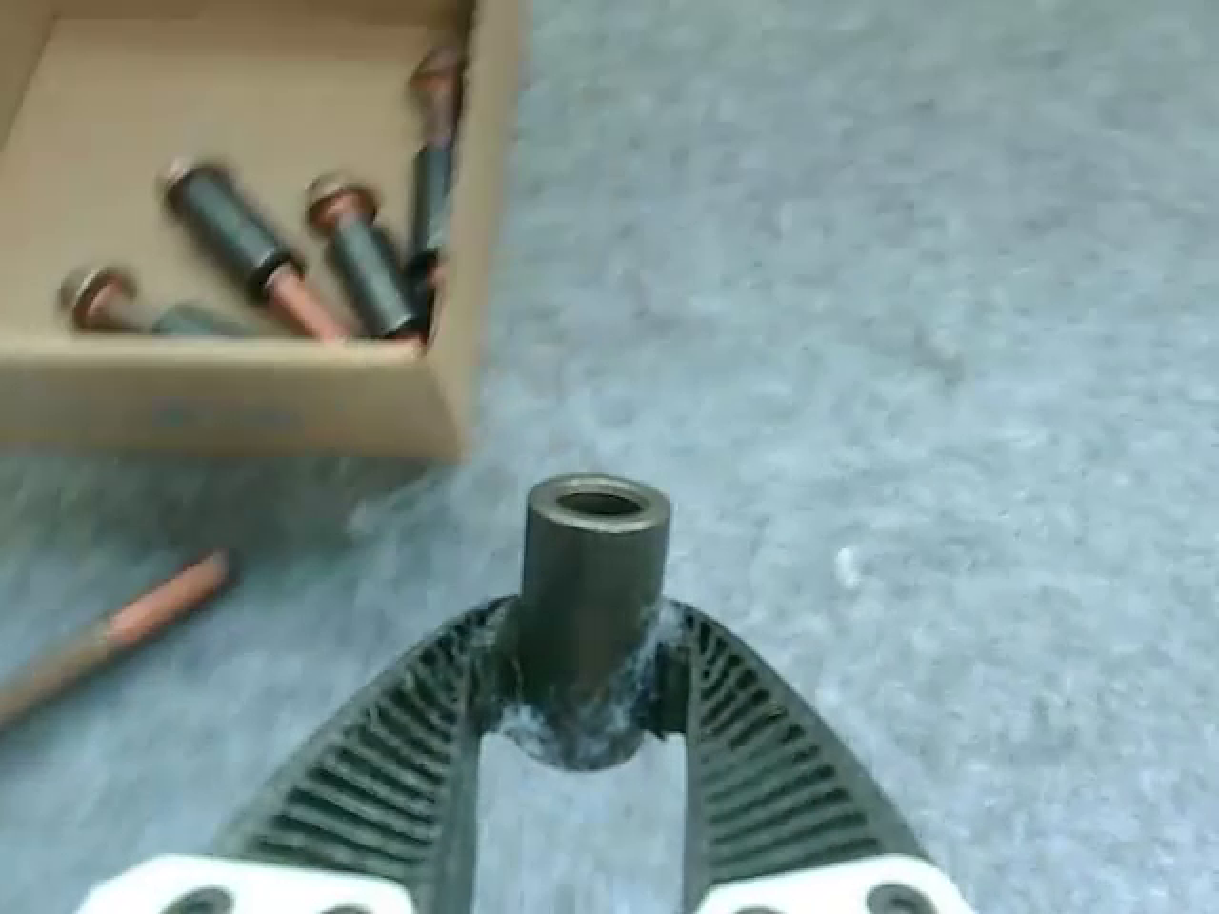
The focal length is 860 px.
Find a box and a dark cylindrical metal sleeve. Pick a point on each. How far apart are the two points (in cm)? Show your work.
Box: at (286, 90), depth ~ 26.1 cm
Dark cylindrical metal sleeve: at (235, 233), depth ~ 22.2 cm
Gap across the image ~ 5.4 cm
Depth gap = 26.1 - 22.2 = 3.9 cm
Total distance = sqrt(gap across the image**2 + depth gap**2) = sqrt(5.4**2 + 3.9**2) = 6.7 cm
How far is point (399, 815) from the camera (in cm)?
8.4
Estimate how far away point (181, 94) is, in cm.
26.1
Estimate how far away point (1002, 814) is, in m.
0.183
